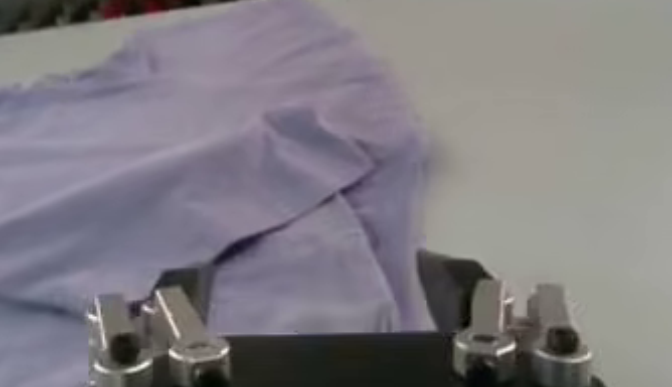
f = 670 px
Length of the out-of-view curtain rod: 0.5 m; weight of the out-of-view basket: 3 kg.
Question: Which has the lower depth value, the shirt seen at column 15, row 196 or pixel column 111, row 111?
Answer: The shirt seen at column 15, row 196, I think.

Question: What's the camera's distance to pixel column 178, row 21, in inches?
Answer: Around 21.7 inches.

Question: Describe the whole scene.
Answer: A rumpled piece of lavender fabric lies on a pale, plain surface, with several folds and creases across it. At the bottom edge, a dark gripper with two jaws and shiny metal linkages reaches into view. A dark, blurry background with a bit of red shows at the top left.

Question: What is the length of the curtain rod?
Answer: The curtain rod is 0.5 m long.

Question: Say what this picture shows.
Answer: A two-jawed robot gripper is positioned over a wrinkled light purple cloth on a pale surface.

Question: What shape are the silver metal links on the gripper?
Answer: They are straight bars with rounded ends.

